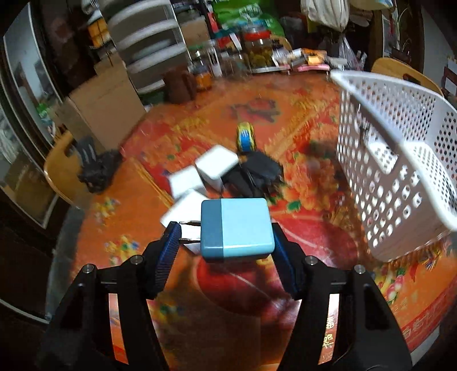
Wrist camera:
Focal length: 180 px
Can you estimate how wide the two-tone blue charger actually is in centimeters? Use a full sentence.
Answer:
The width of the two-tone blue charger is 4.6 cm.
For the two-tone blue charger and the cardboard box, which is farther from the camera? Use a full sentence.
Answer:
Comparing the cardboard box and the two-tone blue charger, the more distant object is the cardboard box.
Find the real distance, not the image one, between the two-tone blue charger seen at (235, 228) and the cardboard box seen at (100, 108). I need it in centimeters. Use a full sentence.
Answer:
A straight line from the two-tone blue charger to the cardboard box would be 48.1 cm long.
